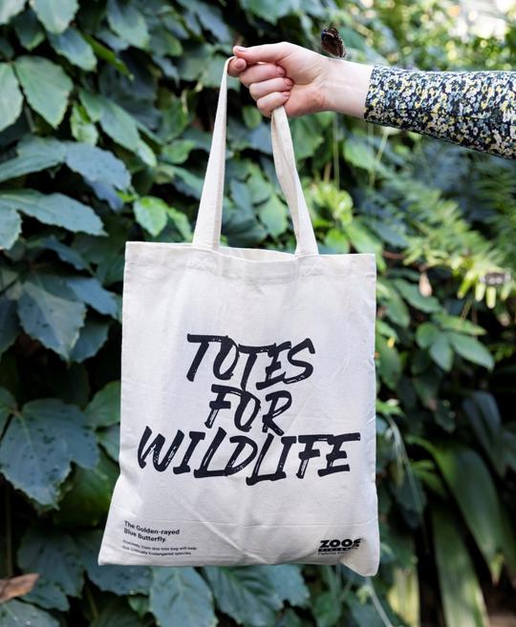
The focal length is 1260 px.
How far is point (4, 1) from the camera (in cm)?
215.8
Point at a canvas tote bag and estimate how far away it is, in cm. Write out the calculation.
Position in the image: (247, 393)
Edge pixels: (232, 57), (244, 561)
Size in the image = √((244 - 232)² + (561 - 57)²) = 504 px
Real size ≈ 66.0 cm
Distance = focal length × real size / size in the image = 1260 × 66.0 / 504 = 165.0 cm
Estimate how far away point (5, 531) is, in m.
2.183
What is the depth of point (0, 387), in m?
2.071
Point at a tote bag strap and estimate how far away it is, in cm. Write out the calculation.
Position in the image: (282, 171)
Edge pixels: (226, 60), (297, 255)
Size in the image = √((297 - 226)² + (255 - 60)²) = 208 px
Real size ≈ 27.4 cm
Distance = focal length × real size / size in the image = 1260 × 27.4 / 208 = 166.0 cm
